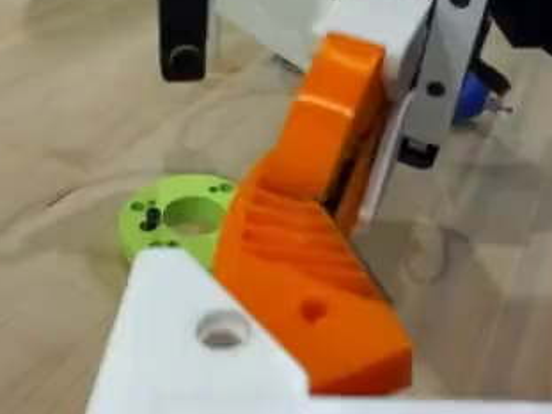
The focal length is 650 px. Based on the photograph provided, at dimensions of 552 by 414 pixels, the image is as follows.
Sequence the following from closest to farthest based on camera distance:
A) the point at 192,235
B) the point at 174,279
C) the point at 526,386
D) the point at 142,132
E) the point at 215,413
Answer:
the point at 215,413
the point at 174,279
the point at 526,386
the point at 192,235
the point at 142,132

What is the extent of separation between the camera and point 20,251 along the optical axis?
383mm

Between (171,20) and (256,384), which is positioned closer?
(256,384)

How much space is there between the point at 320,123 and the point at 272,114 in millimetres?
341

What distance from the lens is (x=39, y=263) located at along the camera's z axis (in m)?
0.38

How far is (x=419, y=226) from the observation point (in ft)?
1.40

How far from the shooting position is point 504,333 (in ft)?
1.18

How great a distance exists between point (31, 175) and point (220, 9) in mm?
184

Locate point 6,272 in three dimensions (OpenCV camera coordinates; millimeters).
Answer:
(-149, 36, 370)

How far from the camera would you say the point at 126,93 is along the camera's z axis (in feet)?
1.75

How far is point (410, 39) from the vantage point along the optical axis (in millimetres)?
210

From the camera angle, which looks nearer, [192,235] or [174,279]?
[174,279]

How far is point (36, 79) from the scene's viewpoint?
539 millimetres

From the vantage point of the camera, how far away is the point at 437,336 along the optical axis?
35.1 centimetres

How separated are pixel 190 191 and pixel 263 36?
12.3cm

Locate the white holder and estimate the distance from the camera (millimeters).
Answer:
(210, 352), 107 millimeters

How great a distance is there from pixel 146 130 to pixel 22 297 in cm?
17.6

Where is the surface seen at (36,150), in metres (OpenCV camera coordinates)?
(-0.167, -0.040, 0.460)
